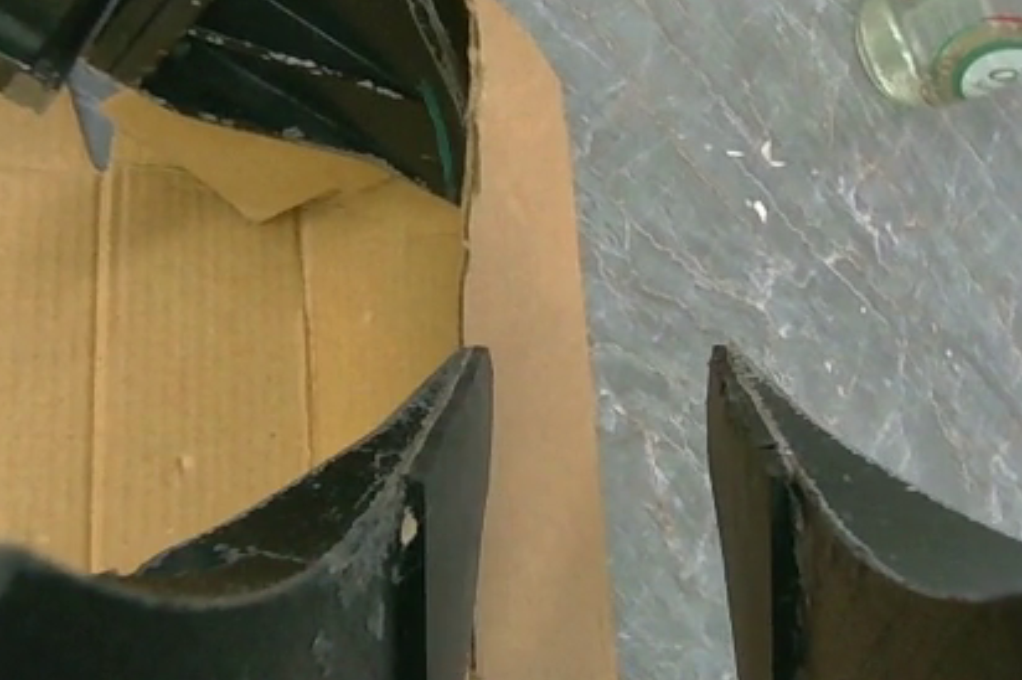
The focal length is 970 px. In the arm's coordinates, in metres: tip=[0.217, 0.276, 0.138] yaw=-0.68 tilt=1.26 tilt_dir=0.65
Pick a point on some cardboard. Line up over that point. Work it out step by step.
Cardboard: pixel (83, 366)
Spot straight below the gripper: (506, 399)
Gap right in the picture ≈ -0.056 m
Gap up in the picture ≈ 0.017 m
Picture right, in the arm's axes = (cos(yaw), sin(yaw)) = (cos(-0.68), sin(-0.68)) = (0.778, -0.629)
Picture up, in the arm's axes = (-sin(yaw), cos(yaw)) = (0.629, 0.778)
Move = gap right * picture right + gap up * picture up = -0.056 * (0.778, -0.629) + 0.017 * (0.629, 0.778) = (-0.033, 0.048) m
Goal = tip + move = (0.217, 0.276) + (-0.033, 0.048) = (0.184, 0.324) m
Distance to move = sqrt((-0.033)^2 + 0.048^2) = 0.058 m
Lined up before the move (within 0.02 m)? 0.058 >= 0.02, so no
